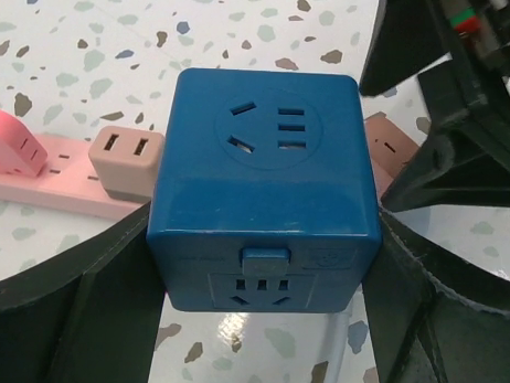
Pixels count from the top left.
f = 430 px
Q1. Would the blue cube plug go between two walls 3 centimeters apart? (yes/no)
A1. No.

